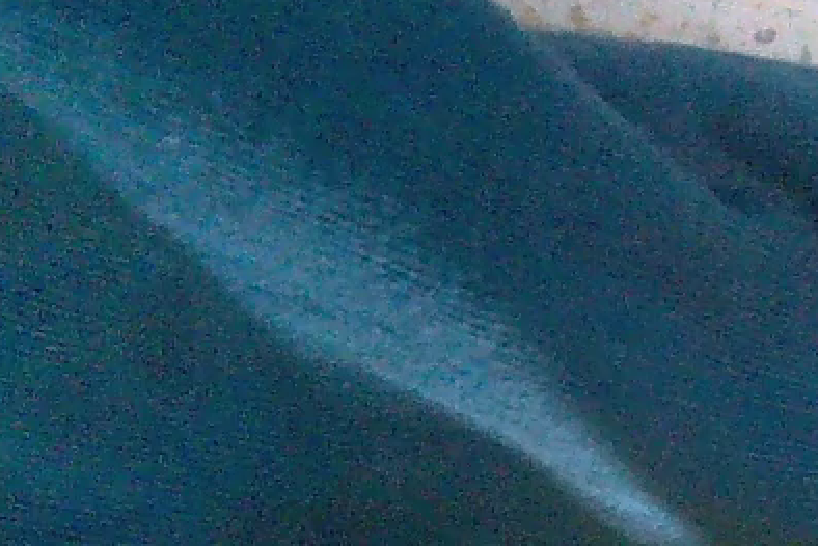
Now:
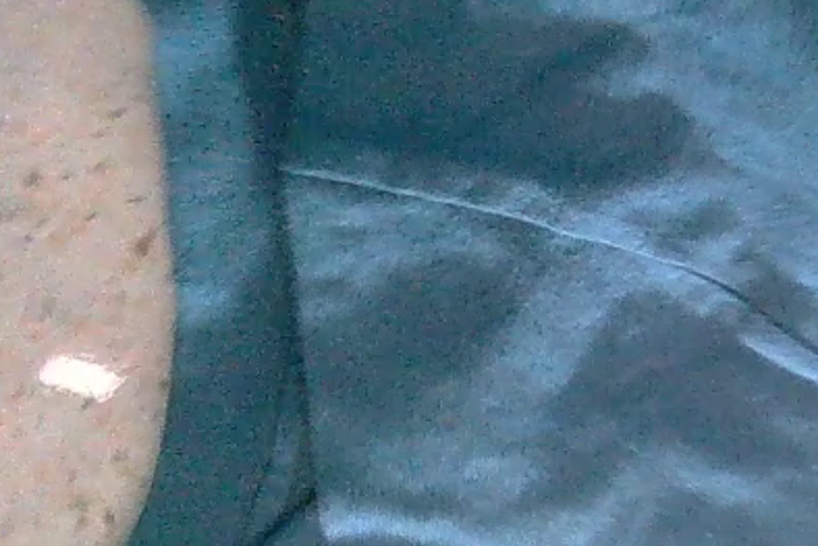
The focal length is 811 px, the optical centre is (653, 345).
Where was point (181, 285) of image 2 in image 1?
out of view
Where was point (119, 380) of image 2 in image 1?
out of view
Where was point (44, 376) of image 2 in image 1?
out of view
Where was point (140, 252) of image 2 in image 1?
out of view
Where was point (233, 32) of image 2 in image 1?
out of view
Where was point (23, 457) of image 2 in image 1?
out of view
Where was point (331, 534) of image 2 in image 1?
out of view
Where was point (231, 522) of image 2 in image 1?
out of view
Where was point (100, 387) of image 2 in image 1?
out of view
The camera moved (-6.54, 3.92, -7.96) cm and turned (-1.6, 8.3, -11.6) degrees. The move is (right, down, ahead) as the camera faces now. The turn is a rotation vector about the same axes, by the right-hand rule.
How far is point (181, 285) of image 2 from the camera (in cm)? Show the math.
Match in image 1: out of view, so can't triangulate
Depth ≈ 13.7 cm
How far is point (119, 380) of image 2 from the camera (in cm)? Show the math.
Match in image 1: out of view, so can't triangulate
Depth ≈ 13.9 cm
